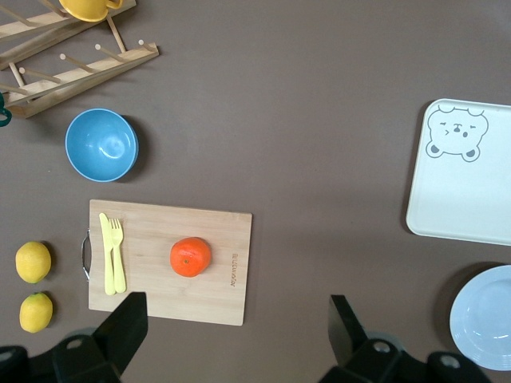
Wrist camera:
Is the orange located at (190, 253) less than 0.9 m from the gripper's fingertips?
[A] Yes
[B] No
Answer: [A] Yes
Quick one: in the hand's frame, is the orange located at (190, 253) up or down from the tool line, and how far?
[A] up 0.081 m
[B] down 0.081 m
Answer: [B] down 0.081 m
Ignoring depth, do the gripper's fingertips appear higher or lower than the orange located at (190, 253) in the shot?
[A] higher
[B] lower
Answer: [B] lower
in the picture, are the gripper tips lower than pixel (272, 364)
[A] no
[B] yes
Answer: [A] no
